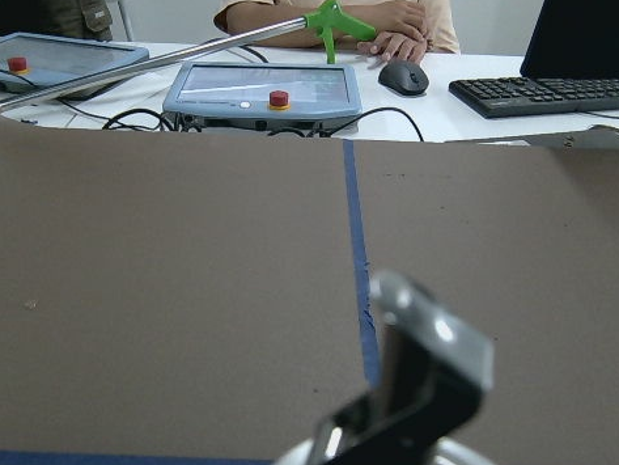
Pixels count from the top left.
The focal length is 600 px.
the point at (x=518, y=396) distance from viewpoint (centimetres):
34.2
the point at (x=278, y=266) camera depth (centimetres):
43.7
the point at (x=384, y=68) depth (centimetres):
109.1
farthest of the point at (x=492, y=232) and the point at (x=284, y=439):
point at (x=492, y=232)
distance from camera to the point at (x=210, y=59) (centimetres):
109.3
